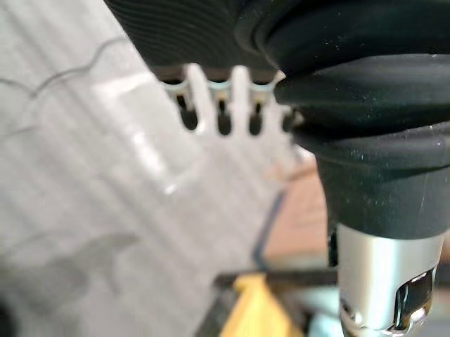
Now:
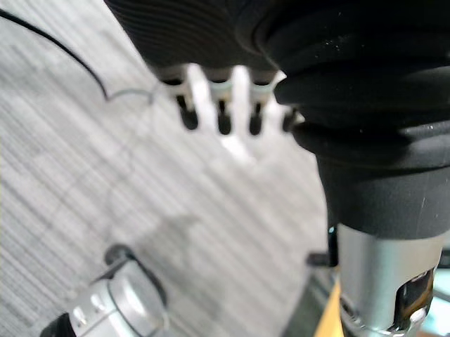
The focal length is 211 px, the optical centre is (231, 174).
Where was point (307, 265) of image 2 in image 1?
[214, 288]
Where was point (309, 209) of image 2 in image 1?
[223, 229]
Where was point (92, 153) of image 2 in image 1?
out of view
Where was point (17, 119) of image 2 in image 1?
out of view
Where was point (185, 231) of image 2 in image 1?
[60, 248]
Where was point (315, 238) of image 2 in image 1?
[225, 259]
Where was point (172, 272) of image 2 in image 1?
[29, 300]
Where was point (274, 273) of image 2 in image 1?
[174, 299]
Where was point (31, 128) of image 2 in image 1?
out of view
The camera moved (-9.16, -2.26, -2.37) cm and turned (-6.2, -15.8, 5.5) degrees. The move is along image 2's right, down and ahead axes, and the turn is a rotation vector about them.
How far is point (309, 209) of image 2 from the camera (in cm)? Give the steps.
Match in image 1: (223, 229)
Lens distortion: small
Without the rotation = (223, 229) rotated by (6.2, 15.8, -5.5) degrees = (286, 204)
Parallax in x = 286 - 309 = -23 px
Pixels from centre = 286 - 231 = 55 px
Depth = (focal length * move right - pixels from centre * move ahead) / parallax = (211 * (-9.16) - 55 * (-2.37)) / (-23) = (-1932.76 - (-130.35)) / (-23) = -1802.41 / (-23) = 78.4 cm
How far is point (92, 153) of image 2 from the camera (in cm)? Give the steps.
Match in image 1: out of view, so can't triangulate
Estimated depth: about 53.6 cm
